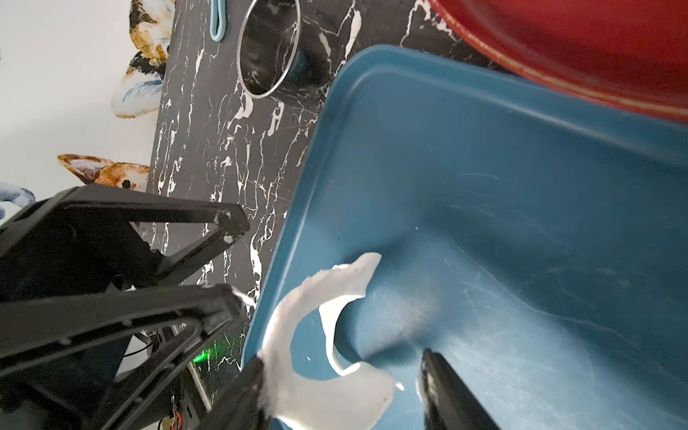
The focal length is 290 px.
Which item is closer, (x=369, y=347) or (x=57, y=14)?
(x=369, y=347)

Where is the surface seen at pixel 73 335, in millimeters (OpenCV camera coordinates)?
(-91, 38, 101)

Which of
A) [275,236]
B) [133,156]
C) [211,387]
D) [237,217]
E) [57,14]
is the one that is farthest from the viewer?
[133,156]

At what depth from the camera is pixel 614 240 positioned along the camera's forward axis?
0.11 metres

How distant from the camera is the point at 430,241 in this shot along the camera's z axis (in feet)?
0.50

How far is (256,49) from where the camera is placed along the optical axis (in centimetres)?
22.5

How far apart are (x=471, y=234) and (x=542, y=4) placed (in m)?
0.10

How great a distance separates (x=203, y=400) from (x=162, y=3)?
1.778 ft

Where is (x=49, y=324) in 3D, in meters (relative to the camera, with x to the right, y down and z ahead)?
(-0.094, 0.032, 0.096)

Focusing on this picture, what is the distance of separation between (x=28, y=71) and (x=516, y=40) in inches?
23.37

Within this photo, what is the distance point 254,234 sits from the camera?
0.27 meters

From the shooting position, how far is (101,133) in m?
0.48

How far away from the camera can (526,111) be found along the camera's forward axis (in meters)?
0.12

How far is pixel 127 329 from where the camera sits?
0.10 m

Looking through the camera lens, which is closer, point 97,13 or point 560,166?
point 560,166

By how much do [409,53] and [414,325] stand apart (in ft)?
0.45

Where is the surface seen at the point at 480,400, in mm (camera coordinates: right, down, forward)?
(63, 80, 138)

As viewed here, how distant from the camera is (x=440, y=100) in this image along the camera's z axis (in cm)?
14.9

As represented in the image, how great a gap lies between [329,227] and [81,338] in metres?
0.13

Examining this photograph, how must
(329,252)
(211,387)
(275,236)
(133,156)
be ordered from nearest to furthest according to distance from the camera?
1. (329,252)
2. (275,236)
3. (211,387)
4. (133,156)

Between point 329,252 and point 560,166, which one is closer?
point 560,166

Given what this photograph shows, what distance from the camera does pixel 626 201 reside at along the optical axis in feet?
0.34

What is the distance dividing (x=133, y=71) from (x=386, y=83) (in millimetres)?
499
